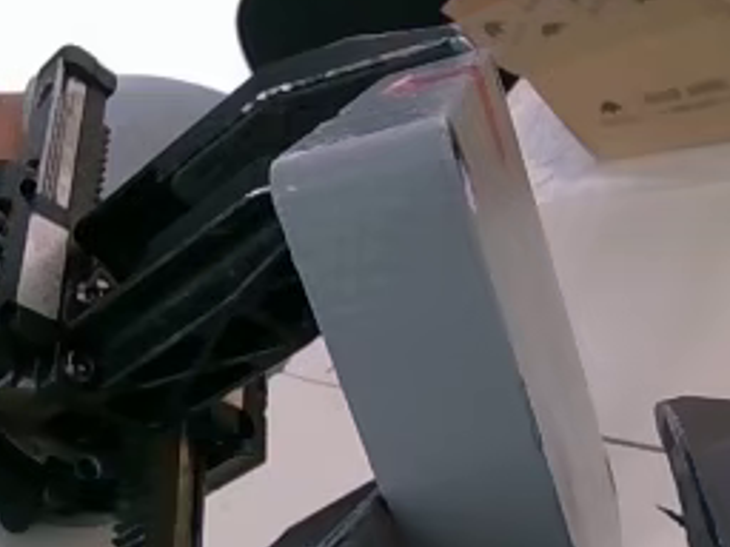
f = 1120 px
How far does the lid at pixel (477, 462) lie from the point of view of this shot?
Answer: 8.9 centimetres
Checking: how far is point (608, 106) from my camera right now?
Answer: 56.8 centimetres
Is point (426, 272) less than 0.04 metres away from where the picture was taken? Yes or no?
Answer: No
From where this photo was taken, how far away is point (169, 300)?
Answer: 15.8 centimetres
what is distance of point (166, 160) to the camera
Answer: 17.0 centimetres
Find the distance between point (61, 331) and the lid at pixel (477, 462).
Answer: 9.5 centimetres
